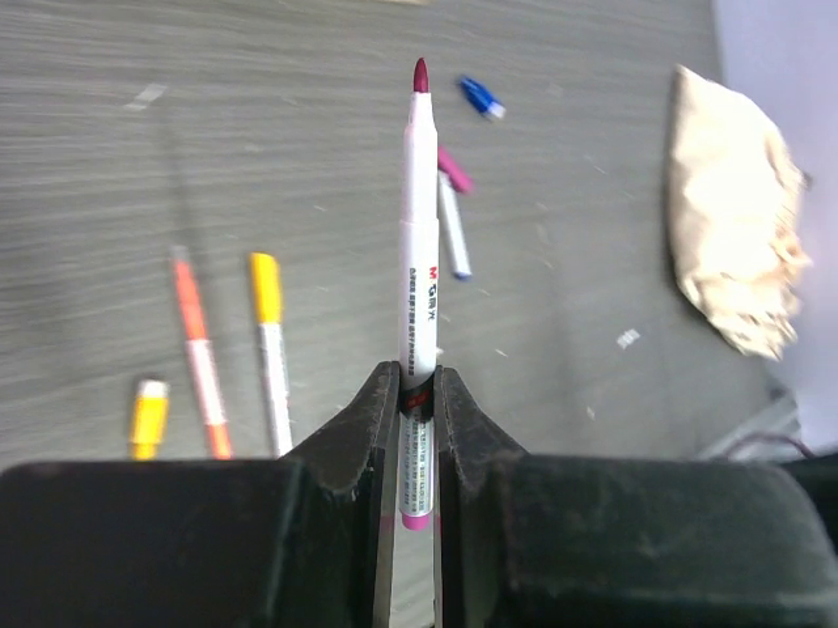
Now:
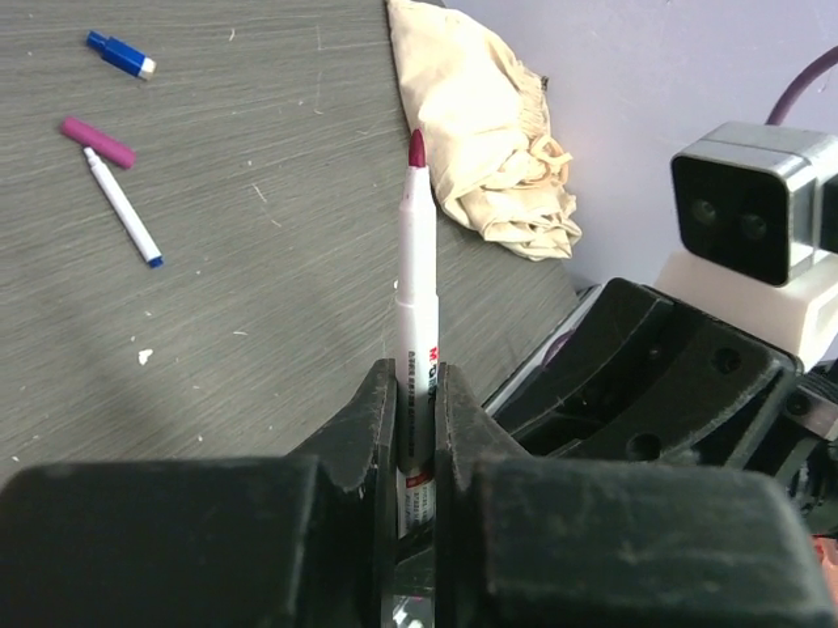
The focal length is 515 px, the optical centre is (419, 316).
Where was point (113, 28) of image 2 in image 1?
[477, 72]
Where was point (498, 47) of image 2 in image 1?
[772, 139]
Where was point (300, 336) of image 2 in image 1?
[541, 368]
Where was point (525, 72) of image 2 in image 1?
[790, 166]
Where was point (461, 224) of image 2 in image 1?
[691, 302]
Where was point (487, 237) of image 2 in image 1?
[710, 320]
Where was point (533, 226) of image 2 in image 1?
[755, 322]
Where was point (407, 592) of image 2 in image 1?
moved
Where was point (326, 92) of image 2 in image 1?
[611, 153]
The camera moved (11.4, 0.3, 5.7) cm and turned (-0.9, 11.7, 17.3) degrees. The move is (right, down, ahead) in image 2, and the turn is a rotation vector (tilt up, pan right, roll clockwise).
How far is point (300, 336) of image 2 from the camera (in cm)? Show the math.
Same point in image 1: (541, 368)
Lens distortion: small
Corrected for the turn = (541, 368) rotated by (0.9, -11.7, -17.3) degrees = (443, 337)
Disparity in x = 443 - 300 = 143 px
Pixels from centre = 443 - 419 = 24 px
Depth = (focal length * move right - pixels from centre * move ahead) / disparity = (515 * 11.4 - 24 * 5.7) / 143 = (5871 - 136.8) / 143 = 5734.2 / 143 = 40.1 cm
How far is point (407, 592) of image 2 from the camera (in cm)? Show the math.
Same point in image 1: it moved, so can't triangulate
Depth by eye ≈ 13.9 cm
